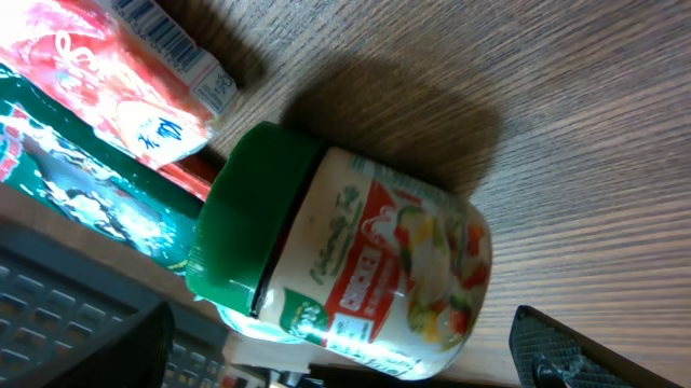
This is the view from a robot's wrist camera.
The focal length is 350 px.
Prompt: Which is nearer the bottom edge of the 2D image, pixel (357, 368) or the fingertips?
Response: pixel (357, 368)

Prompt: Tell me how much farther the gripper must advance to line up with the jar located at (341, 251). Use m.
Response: 0.011 meters

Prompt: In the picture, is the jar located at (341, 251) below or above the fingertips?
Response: above

